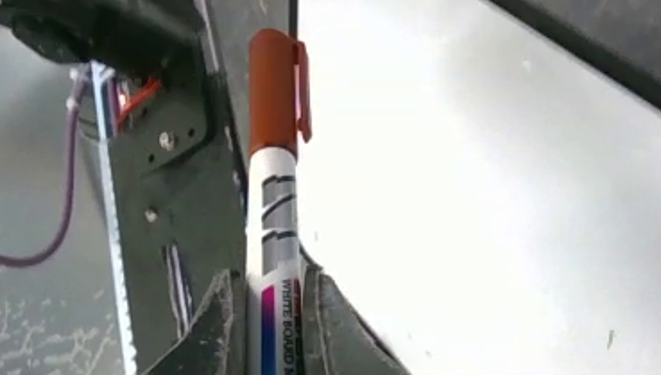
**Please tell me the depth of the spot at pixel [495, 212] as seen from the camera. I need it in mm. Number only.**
274

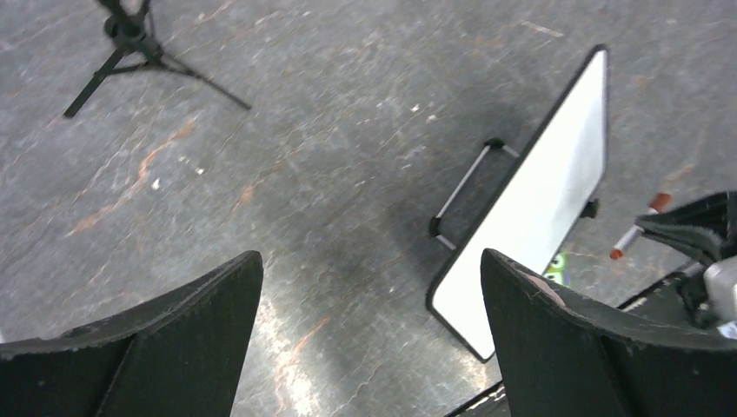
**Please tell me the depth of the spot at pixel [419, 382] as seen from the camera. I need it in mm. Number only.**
438

